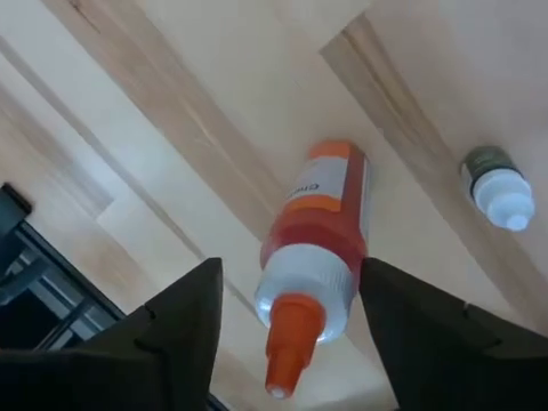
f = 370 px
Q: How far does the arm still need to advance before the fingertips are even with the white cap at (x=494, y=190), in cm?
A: 3.1 centimeters more.
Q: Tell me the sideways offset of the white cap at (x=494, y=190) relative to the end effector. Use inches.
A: About 3.0 inches to the right, I think.
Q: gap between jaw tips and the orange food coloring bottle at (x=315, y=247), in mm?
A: The gap is 14 millimeters.
